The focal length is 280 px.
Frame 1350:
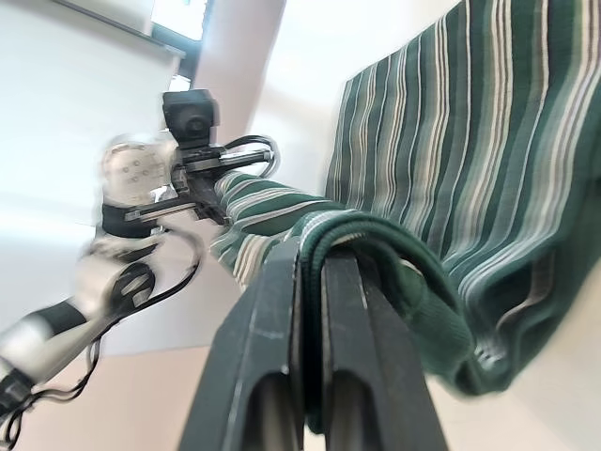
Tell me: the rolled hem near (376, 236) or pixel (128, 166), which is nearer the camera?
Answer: The rolled hem near (376, 236).
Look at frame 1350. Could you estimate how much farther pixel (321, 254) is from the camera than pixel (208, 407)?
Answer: 28 mm.
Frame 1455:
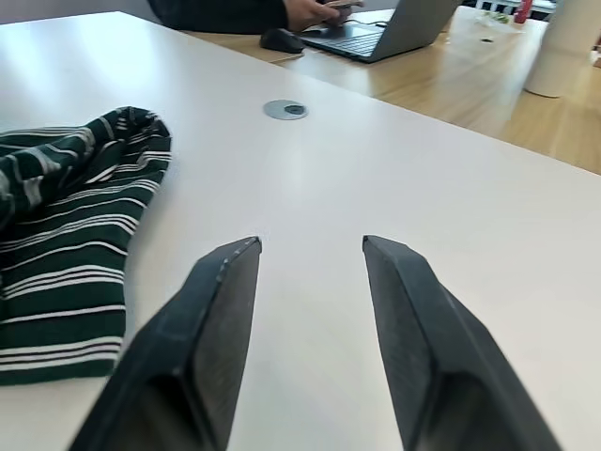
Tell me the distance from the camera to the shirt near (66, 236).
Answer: 177 mm.
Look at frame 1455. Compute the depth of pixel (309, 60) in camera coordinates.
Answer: 566 mm.
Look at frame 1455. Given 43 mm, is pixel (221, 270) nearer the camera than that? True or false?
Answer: False.
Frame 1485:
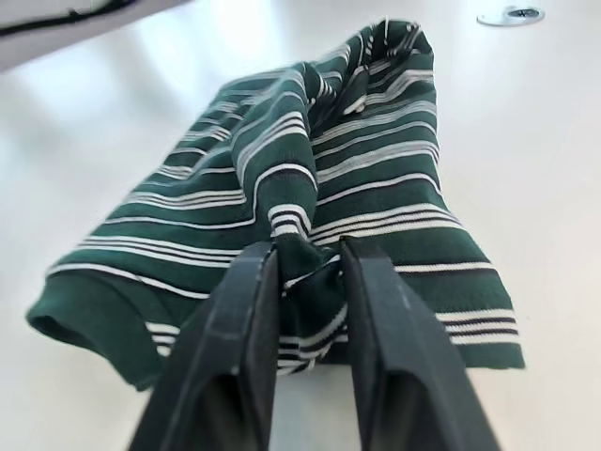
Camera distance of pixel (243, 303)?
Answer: 65 mm.
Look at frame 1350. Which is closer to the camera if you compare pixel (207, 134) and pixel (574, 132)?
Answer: Pixel (574, 132).
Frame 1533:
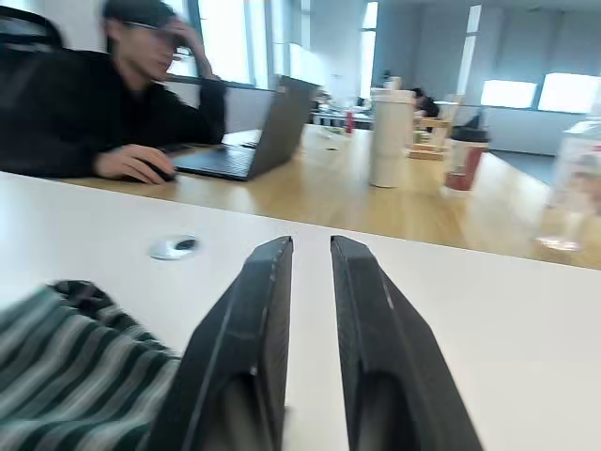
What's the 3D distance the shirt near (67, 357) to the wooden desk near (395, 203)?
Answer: 531 mm.
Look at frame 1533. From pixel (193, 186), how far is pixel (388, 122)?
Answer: 417 mm.
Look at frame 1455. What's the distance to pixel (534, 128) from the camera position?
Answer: 401 mm.
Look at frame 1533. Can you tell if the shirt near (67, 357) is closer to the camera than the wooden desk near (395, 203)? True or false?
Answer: True.
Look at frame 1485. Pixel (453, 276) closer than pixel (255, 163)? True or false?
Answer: True.
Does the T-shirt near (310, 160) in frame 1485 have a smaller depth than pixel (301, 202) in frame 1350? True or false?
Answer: True.
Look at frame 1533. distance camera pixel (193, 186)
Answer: 595 mm.
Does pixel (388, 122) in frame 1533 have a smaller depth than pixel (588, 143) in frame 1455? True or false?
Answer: False.
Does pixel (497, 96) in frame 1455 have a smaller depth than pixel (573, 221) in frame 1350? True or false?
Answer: False.
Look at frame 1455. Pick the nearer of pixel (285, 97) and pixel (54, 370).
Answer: Pixel (54, 370).
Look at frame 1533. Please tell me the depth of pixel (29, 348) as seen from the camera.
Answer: 191 mm.
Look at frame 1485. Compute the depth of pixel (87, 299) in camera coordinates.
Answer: 121 mm.
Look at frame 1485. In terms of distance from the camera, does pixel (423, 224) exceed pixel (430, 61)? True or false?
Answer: False.
